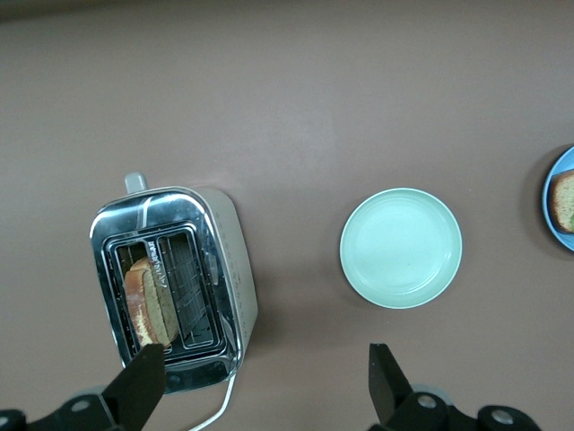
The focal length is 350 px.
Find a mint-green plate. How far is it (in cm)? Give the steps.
Pixel: (401, 238)
Edge pixels: (340, 248), (461, 248)
Size in the image = 461 - 340 = 121 px
Physical size ≈ 19.8 cm
Distance from the camera = focal length · physical size / size in the image = 350 · 19.8 / 121 = 57.3 cm
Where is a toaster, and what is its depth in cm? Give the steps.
Pixel: (186, 229)
Edge pixels: (154, 189), (201, 386)
Size in the image = √((201 - 154)² + (386 - 189)²) = 203 px
Physical size ≈ 24.5 cm
Distance from the camera = focal length · physical size / size in the image = 350 · 24.5 / 203 = 42.2 cm
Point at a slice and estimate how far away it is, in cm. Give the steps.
Pixel: (150, 304)
Edge pixels: (137, 261), (161, 343)
Size in the image = √((161 - 137)² + (343 - 261)²) = 85 px
Physical size ≈ 9.6 cm
Distance from the camera = focal length · physical size / size in the image = 350 · 9.6 / 85 = 39.5 cm
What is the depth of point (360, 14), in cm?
55.4
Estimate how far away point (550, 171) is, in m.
0.555
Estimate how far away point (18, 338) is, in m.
0.611
